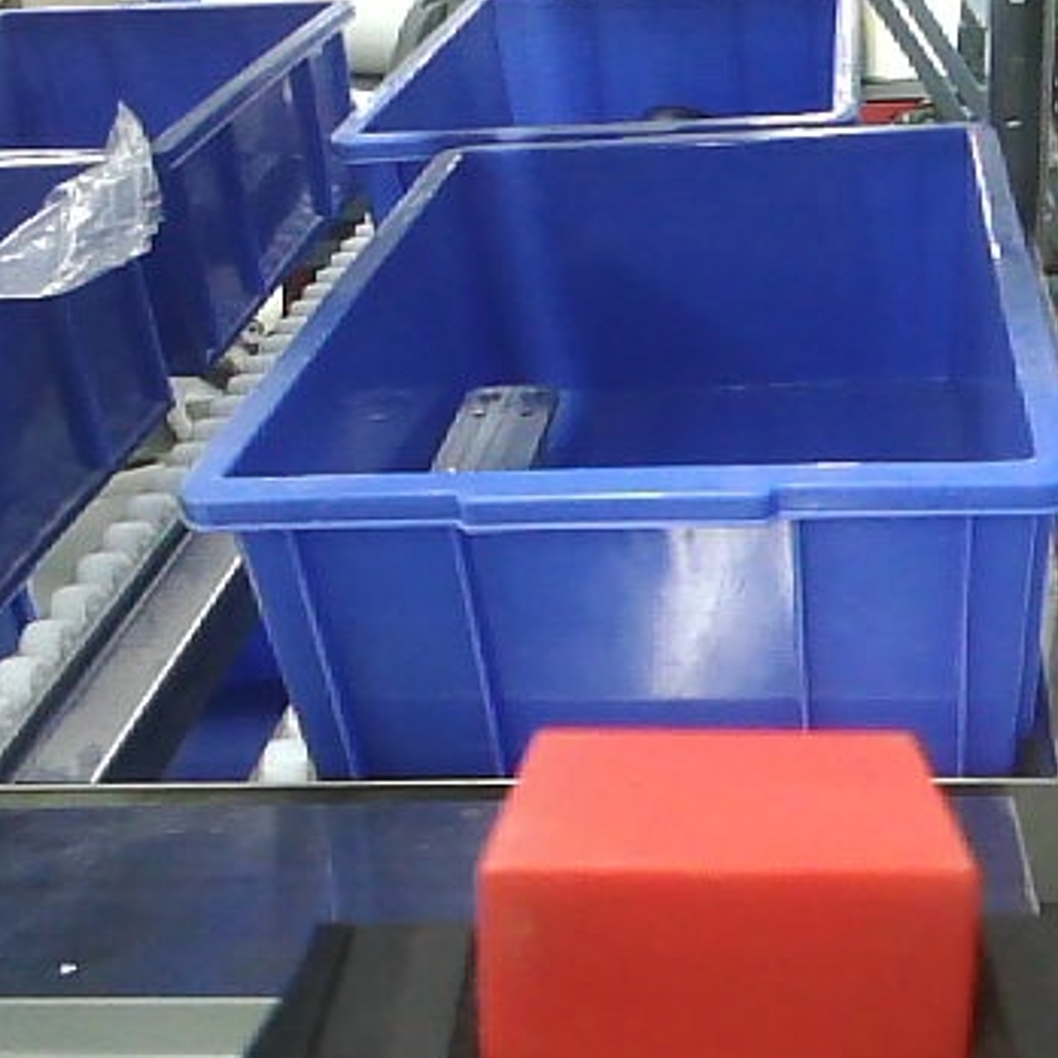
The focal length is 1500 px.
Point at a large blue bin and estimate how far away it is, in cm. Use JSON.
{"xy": [785, 512], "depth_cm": 56.3}
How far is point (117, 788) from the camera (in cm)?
65.2
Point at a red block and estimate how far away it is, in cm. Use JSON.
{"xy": [731, 916], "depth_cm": 9.6}
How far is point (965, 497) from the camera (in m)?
0.555
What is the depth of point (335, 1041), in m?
0.097
